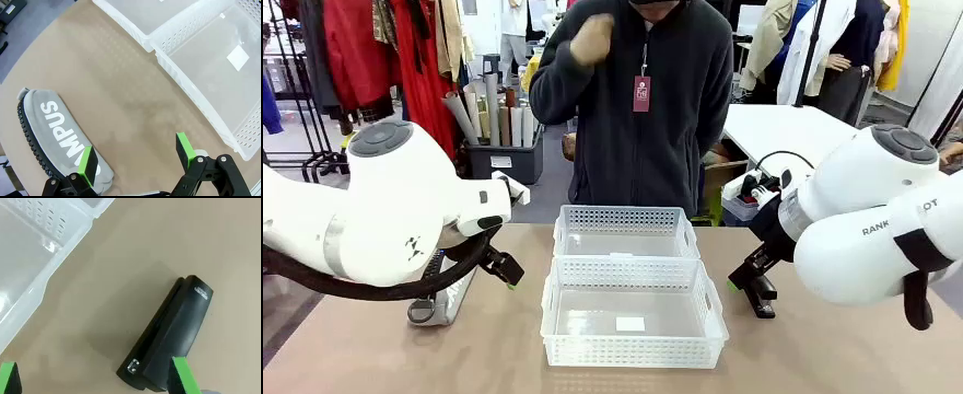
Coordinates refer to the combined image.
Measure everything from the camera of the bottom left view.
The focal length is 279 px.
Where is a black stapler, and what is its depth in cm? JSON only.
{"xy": [170, 331], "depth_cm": 22.7}
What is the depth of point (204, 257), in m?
0.292
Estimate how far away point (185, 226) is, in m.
0.294
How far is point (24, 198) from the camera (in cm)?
23.4
